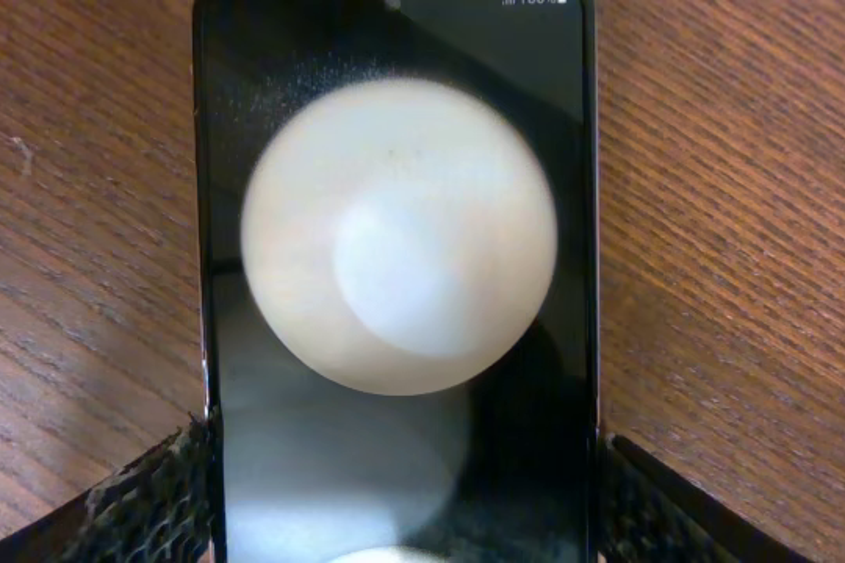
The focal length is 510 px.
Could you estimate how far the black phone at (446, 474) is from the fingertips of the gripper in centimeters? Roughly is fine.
1 centimeter
